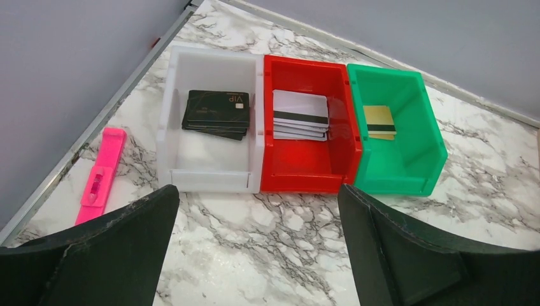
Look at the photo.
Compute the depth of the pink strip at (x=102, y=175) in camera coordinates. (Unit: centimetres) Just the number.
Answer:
33.7
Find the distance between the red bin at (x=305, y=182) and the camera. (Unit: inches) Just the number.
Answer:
13.8
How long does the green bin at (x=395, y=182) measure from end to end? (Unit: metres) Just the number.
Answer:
0.185
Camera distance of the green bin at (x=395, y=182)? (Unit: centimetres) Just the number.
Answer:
36.7
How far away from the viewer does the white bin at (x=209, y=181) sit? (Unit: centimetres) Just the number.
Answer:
33.2
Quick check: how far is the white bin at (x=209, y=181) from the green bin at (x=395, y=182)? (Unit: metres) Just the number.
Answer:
0.242
